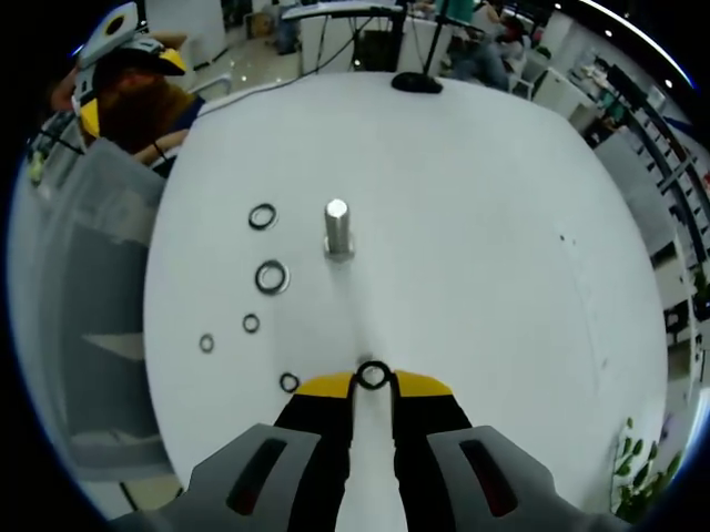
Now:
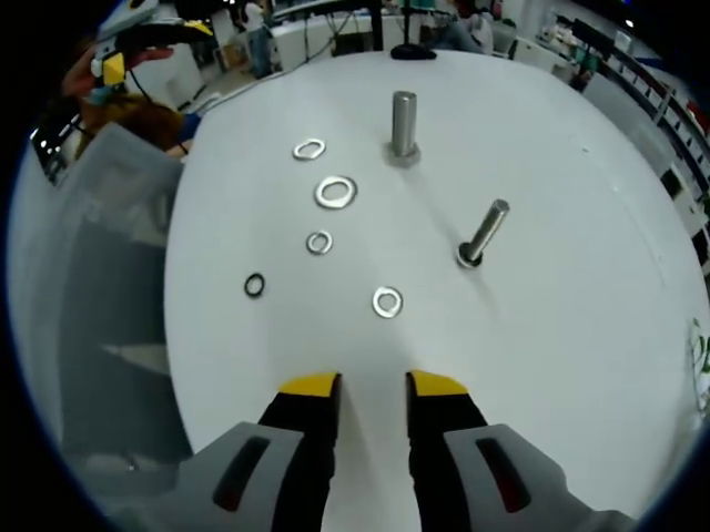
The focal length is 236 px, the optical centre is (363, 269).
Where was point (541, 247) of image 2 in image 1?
[439, 363]
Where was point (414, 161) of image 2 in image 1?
[348, 256]
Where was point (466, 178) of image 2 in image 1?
[392, 283]
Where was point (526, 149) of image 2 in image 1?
[484, 243]
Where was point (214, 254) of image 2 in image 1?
[180, 303]
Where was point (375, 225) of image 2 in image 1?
[295, 319]
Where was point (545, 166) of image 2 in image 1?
[496, 267]
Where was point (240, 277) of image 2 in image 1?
[196, 331]
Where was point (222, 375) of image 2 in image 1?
[183, 395]
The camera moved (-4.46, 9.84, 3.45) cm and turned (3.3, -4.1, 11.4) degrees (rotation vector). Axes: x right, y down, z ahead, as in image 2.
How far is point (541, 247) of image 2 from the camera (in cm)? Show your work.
Same point in image 1: (439, 363)
Lens distortion: too large to triangulate
Estimated depth ~ 15.2 cm
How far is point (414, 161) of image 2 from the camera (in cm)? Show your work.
Same point in image 1: (348, 256)
Lens distortion: too large to triangulate
Estimated depth ~ 19.2 cm
